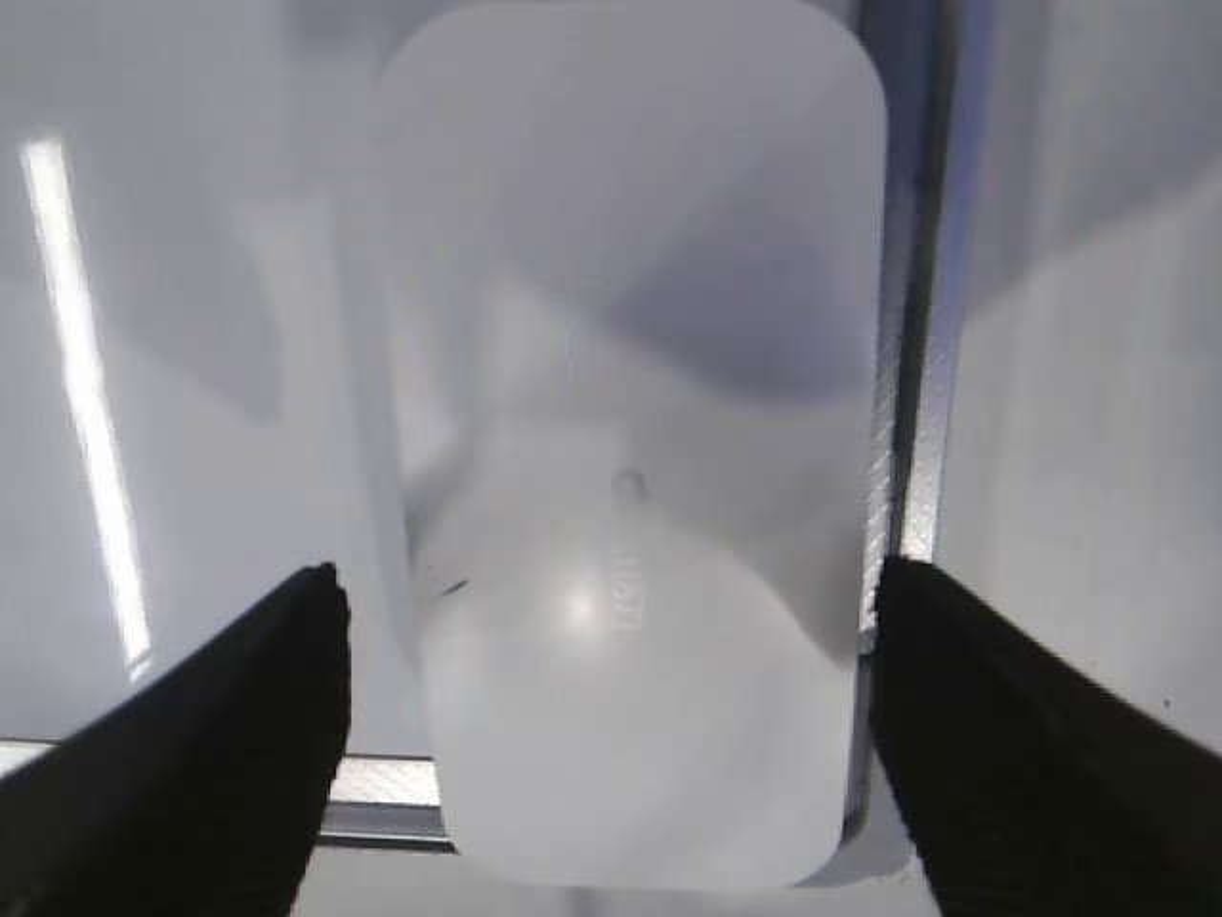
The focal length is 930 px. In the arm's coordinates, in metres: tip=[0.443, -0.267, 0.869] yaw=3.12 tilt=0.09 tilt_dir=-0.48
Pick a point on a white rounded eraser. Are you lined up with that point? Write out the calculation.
White rounded eraser: pixel (631, 440)
Going straight down, the gripper lands at: (609, 589)
Gap right in the image ≈ 0.003 m
Gap up in the image ≈ 0.022 m
Image right, in the arm's axes = (cos(yaw), sin(yaw)) = (cos(3.12), sin(3.12)) = (-1.000, 0.022)
Image up, in the arm's axes = (-sin(yaw), cos(yaw)) = (-0.022, -1.000)
Move = gap right × image right + gap up × image up = 0.003 × (-1.000, 0.022) + 0.022 × (-0.022, -1.000) = (-0.003, -0.022) m
New position = tip + move = (0.443, -0.267) + (-0.003, -0.022) = (0.440, -0.289) m
Distance to move = √((-0.003)² + (-0.022)²) = 0.022 m
Lined up (within 0.02 m)? 0.022 ≥ 0.02, so no
